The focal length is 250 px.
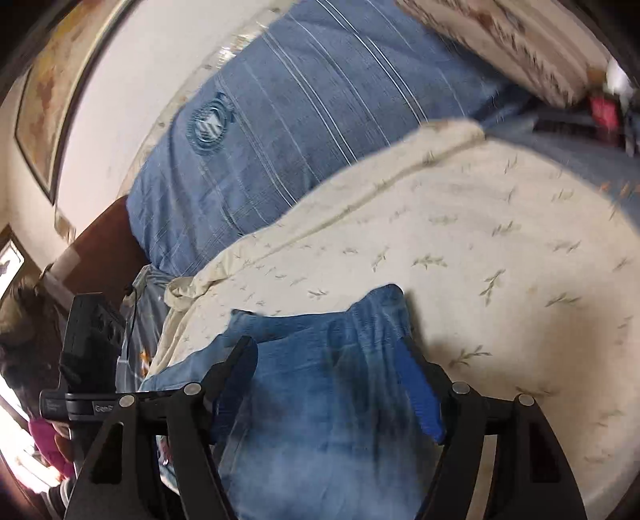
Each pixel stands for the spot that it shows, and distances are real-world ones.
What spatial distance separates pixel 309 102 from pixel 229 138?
0.631 ft

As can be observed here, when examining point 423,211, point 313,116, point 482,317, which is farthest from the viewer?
point 313,116

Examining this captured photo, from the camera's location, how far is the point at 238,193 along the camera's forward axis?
0.495m

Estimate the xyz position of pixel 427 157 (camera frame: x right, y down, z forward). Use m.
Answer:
(0.131, -0.146, 0.269)

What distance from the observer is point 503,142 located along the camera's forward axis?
0.212 metres

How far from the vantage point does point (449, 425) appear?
6.3 centimetres

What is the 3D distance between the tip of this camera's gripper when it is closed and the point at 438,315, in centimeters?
7.2

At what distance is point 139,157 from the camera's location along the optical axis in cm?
71.9

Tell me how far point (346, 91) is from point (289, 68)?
0.405 ft

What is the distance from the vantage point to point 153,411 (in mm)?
60

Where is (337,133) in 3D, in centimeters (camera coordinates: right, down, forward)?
(2.2, -24.0, 37.7)

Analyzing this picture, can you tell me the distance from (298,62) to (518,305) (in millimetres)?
485

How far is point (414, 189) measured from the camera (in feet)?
0.831

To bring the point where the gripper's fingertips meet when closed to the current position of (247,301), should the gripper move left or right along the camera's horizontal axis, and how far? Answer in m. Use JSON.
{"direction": "left", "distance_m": 0.112}

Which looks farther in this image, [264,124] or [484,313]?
[264,124]

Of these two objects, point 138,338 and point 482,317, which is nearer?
point 482,317

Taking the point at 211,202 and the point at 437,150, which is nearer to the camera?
the point at 437,150

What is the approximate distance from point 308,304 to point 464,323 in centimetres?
15.2

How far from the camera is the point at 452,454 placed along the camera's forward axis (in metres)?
0.047

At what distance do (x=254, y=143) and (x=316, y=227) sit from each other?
0.814 feet

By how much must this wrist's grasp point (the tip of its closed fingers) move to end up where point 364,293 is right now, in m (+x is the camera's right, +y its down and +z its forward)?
(0.032, -0.019, 0.074)

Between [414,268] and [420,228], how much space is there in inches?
1.85

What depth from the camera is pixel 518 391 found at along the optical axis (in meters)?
0.080

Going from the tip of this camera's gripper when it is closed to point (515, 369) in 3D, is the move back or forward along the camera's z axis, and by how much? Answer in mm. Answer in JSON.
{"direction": "back", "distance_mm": 40}

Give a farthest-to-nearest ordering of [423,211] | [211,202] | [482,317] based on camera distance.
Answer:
[211,202], [423,211], [482,317]

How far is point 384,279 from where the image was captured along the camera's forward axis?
19.7cm

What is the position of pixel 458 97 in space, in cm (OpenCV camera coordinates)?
(21.4, -28.0, 27.6)
